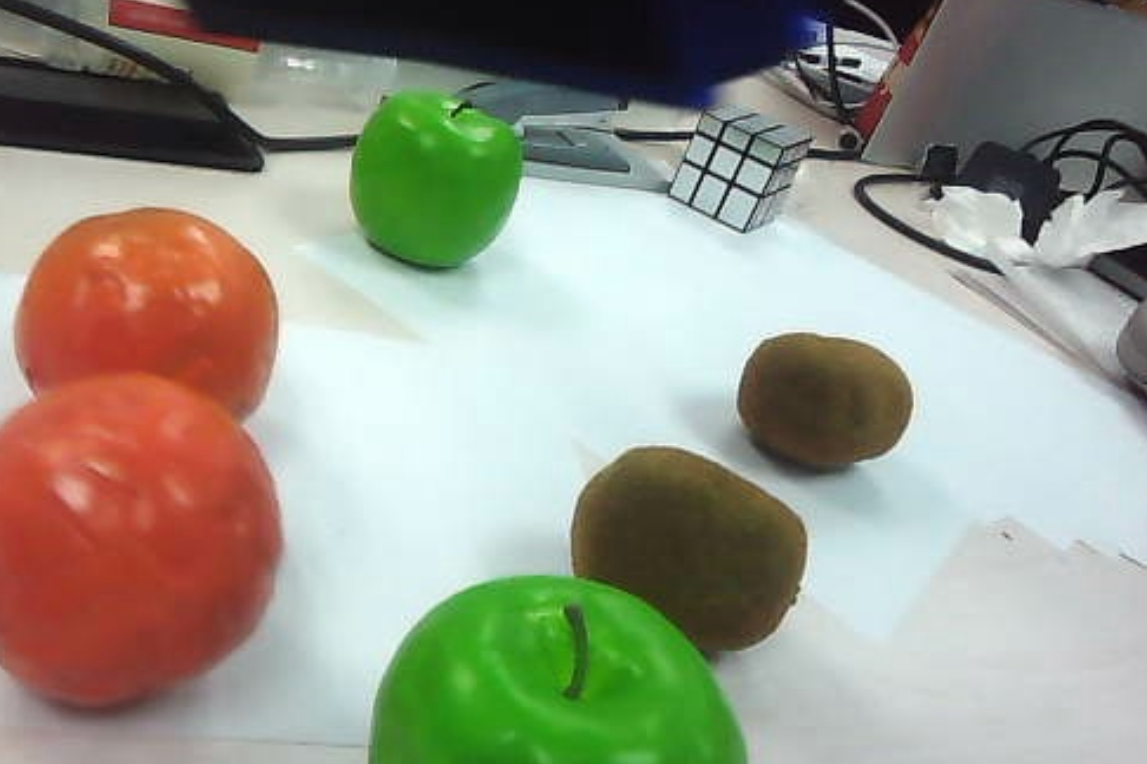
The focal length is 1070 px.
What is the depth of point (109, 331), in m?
0.30
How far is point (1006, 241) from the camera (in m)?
0.78
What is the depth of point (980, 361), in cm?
61.3
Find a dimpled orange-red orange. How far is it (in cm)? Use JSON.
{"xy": [142, 288], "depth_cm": 30.4}
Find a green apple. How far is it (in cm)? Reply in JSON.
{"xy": [560, 755], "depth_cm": 20.5}
